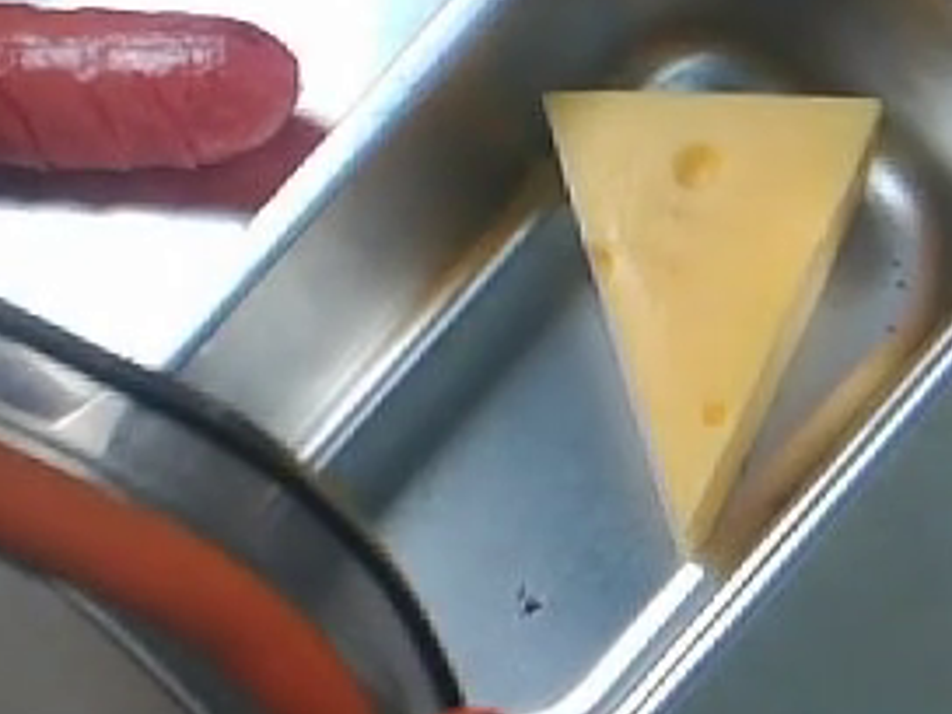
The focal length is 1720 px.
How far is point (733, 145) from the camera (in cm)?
26.1
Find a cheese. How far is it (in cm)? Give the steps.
Position in the image: (708, 236)
Edges: (695, 557), (714, 92)
Size in pixels = sqrt((714 - 695)**2 + (557 - 92)**2) = 465 px
Real size ~ 7.1 cm
Distance = focal length * real size / size in pixels = 1720 * 7.1 / 465 = 26.3 cm
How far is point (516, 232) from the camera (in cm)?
29.9
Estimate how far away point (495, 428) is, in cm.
29.3
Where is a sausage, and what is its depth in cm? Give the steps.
Position in the image: (33, 82)
Edges: (30, 173), (40, 9)
Size in pixels = sqrt((40 - 30)**2 + (173 - 9)**2) = 164 px
Real size ~ 2.9 cm
Distance = focal length * real size / size in pixels = 1720 * 2.9 / 164 = 30.4 cm
